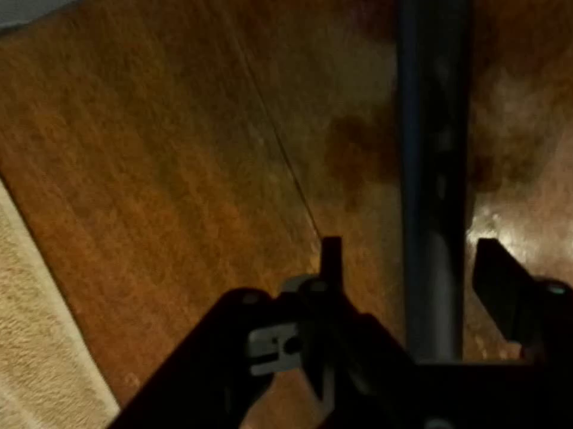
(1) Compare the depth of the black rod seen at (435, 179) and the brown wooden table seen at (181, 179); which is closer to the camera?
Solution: the black rod
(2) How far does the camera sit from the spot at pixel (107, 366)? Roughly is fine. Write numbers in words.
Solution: two hundred seventy millimetres
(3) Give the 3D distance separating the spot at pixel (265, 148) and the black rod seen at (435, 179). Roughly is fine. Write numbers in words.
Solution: seventy-three millimetres
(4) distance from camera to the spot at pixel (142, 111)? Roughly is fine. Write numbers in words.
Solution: one hundred ninety-five millimetres
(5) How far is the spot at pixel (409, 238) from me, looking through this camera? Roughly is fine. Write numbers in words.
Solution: one hundred sixty-seven millimetres
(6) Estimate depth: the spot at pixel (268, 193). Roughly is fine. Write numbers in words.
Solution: one hundred ninety-seven millimetres
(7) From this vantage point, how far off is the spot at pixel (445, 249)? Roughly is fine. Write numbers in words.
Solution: one hundred sixty-two millimetres
